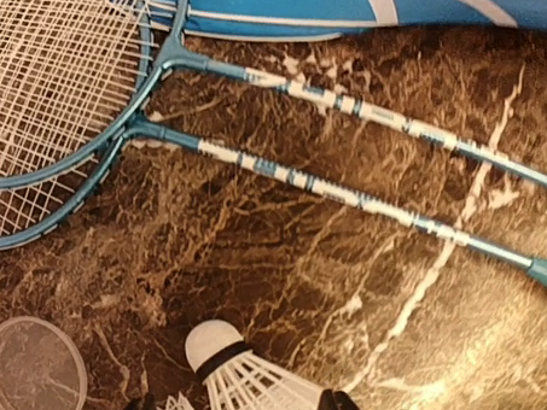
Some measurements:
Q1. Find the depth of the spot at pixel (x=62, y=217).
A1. That's 19.4 centimetres.

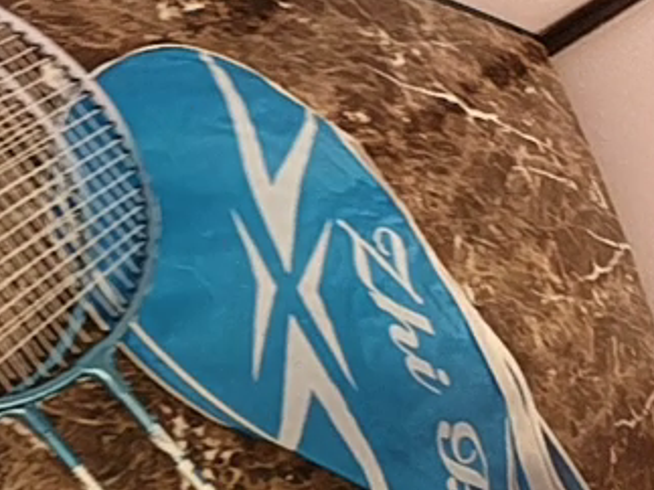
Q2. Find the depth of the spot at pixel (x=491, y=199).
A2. That's 63.1 centimetres.

